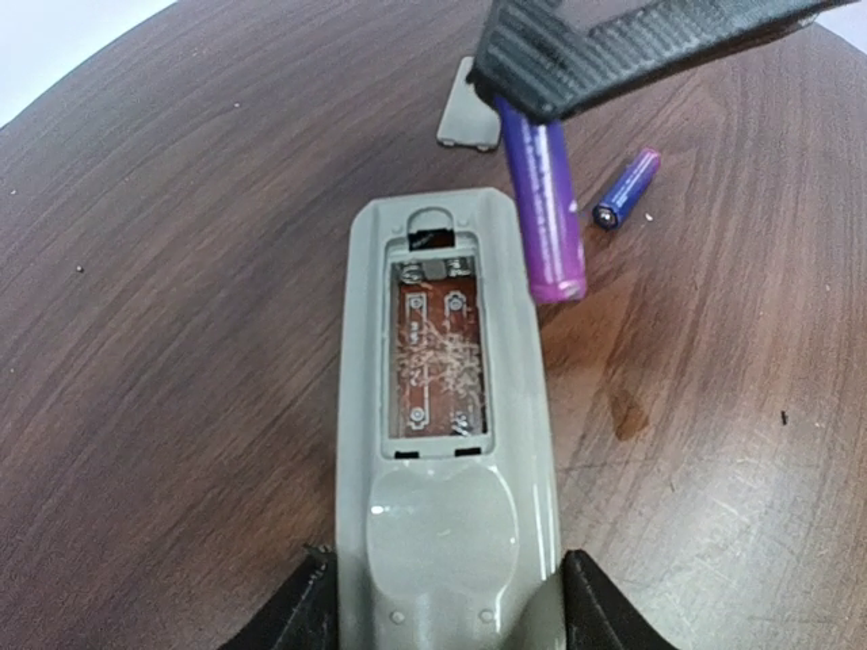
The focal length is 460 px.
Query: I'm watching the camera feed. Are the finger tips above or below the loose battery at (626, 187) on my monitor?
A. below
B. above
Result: A. below
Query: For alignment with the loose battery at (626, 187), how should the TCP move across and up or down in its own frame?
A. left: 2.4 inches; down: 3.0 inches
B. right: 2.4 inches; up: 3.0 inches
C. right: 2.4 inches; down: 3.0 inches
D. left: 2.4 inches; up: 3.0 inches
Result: B. right: 2.4 inches; up: 3.0 inches
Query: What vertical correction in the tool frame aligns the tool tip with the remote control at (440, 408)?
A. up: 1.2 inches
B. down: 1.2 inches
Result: A. up: 1.2 inches
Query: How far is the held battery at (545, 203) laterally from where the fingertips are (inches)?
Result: Right: 0.6 inches.
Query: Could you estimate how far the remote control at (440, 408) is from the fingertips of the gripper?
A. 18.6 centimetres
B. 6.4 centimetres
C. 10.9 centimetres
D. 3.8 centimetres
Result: D. 3.8 centimetres
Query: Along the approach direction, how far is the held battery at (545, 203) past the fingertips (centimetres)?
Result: 0.9 centimetres.
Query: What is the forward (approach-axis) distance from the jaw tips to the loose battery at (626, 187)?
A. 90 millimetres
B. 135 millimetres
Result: A. 90 millimetres
